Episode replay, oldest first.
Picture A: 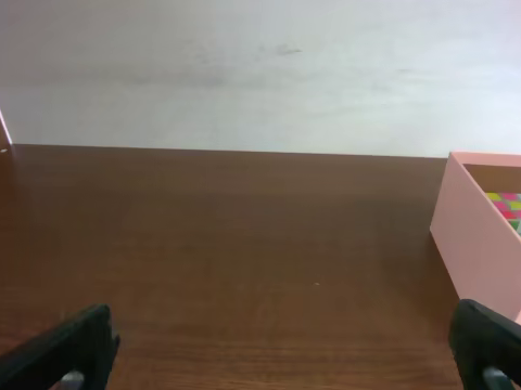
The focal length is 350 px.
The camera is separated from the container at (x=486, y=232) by 27.3 centimeters.
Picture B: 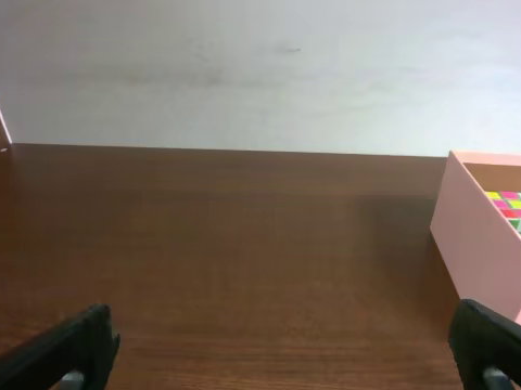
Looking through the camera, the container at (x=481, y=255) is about 27.9 centimeters away.
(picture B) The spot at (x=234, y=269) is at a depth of 36.4 centimeters.
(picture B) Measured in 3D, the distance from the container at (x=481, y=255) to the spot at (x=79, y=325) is 30.0 centimeters.
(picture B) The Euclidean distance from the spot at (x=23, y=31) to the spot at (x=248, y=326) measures 58.9 centimeters.
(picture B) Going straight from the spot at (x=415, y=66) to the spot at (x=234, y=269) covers 41.5 centimeters.
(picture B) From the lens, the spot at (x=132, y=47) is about 56.9 centimeters away.
